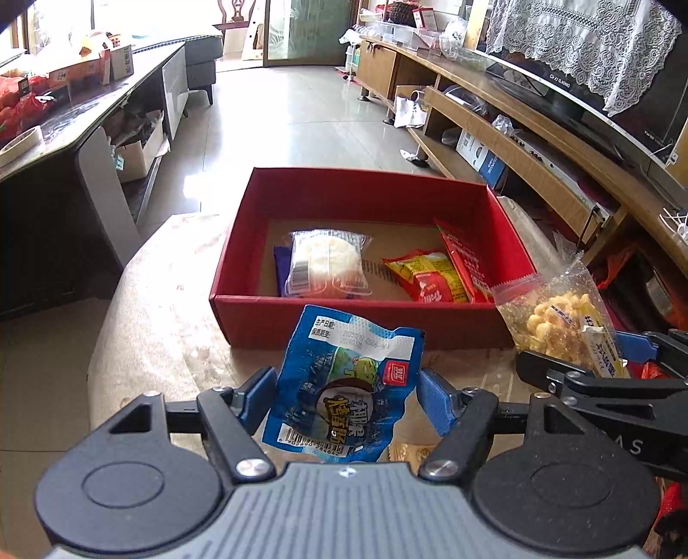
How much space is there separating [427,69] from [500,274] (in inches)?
47.38

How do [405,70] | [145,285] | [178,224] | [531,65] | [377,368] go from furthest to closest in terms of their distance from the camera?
[405,70], [531,65], [178,224], [145,285], [377,368]

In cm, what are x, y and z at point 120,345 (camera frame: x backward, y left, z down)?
(-24.3, 21.2, 4.4)

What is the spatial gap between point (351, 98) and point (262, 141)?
2.484 ft

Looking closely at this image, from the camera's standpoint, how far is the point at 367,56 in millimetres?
1231

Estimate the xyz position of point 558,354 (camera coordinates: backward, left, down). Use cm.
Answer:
(-14.0, -11.1, 2.9)

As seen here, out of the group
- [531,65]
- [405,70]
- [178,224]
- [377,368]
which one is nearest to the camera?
[377,368]

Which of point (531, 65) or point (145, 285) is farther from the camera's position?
point (531, 65)

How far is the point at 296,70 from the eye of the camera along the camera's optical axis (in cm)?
190.1

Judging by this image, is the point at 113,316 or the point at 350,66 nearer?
the point at 113,316

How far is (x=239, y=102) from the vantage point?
134.7cm

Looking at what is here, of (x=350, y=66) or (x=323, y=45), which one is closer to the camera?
(x=350, y=66)

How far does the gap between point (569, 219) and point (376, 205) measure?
0.41 meters

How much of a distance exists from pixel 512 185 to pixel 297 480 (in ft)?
2.91

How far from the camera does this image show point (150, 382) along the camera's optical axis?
229 mm

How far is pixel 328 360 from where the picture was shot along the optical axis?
0.443ft

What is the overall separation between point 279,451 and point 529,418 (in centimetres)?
18.6

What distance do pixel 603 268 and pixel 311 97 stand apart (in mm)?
1573

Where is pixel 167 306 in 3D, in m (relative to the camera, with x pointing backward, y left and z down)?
(-0.275, 0.174, 0.008)

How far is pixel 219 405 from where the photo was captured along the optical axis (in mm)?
87

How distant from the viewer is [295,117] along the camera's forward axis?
49.11 inches

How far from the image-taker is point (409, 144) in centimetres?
117.1

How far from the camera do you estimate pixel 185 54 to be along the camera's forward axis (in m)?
1.00
